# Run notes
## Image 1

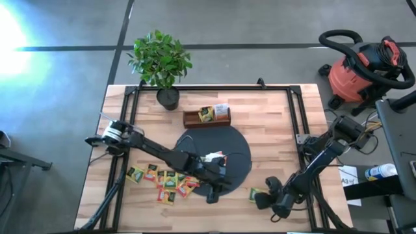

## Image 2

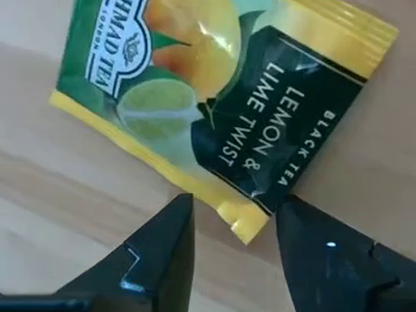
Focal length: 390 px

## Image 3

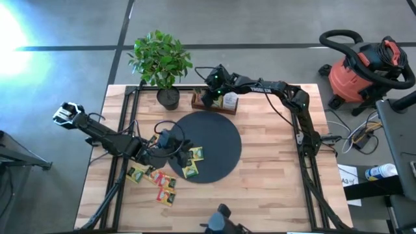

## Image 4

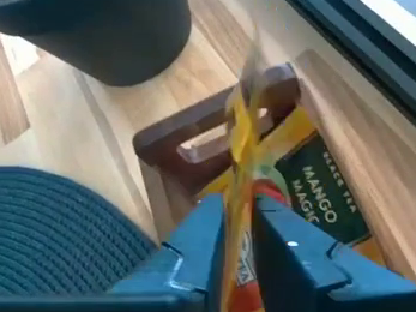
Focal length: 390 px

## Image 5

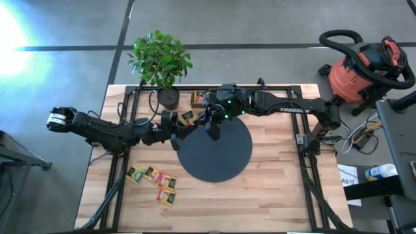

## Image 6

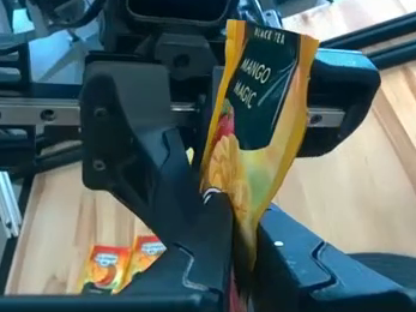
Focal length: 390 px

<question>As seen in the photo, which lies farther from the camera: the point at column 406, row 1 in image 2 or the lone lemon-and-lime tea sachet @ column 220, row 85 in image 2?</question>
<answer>Looks like the lone lemon-and-lime tea sachet @ column 220, row 85 in image 2.</answer>
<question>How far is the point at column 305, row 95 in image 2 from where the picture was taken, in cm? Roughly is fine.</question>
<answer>It's roughly 9 centimetres from the lens.</answer>
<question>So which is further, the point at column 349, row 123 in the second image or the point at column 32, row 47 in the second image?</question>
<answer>It's the point at column 32, row 47 in the second image.</answer>
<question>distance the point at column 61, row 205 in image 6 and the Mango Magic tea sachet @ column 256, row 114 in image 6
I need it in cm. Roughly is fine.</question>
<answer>Best guess: 53 centimetres.</answer>
